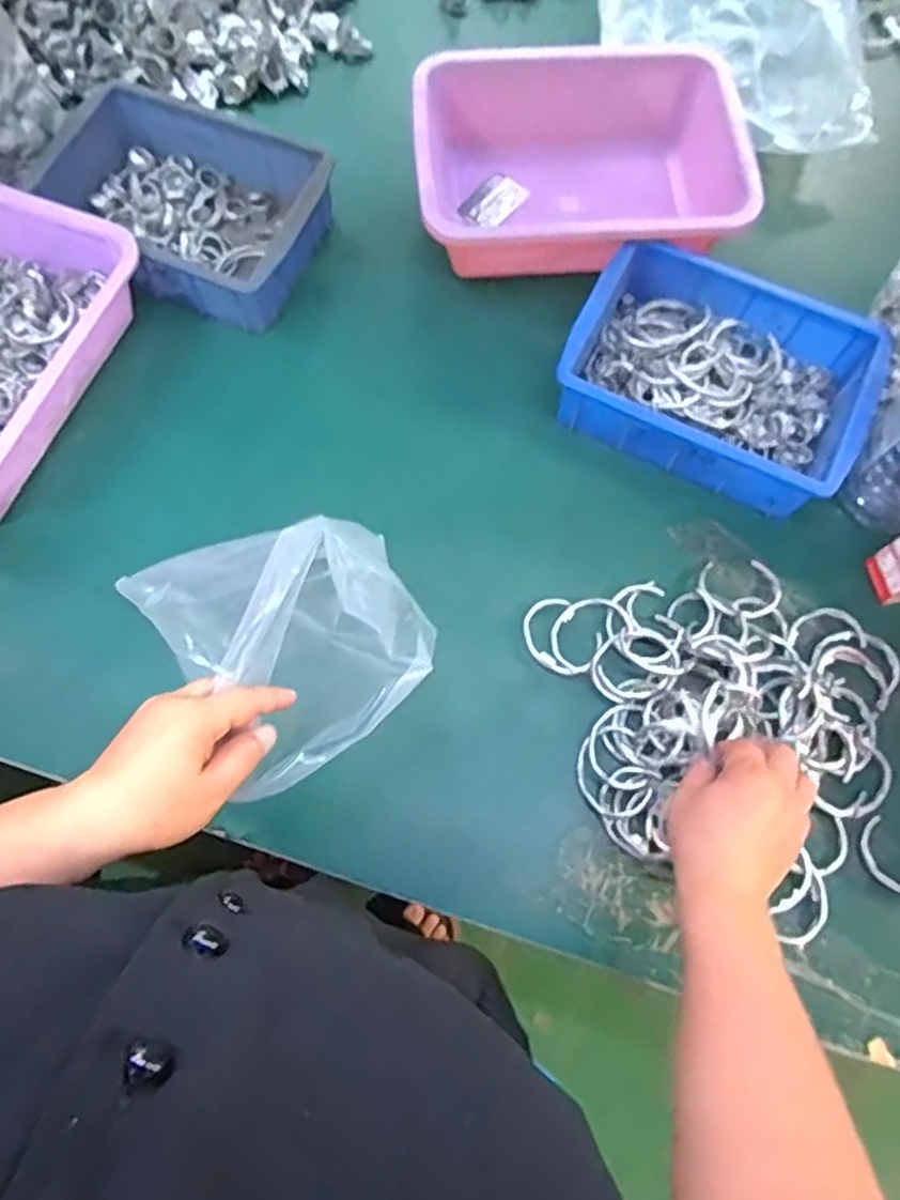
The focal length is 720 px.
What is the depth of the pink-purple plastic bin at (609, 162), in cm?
68.9
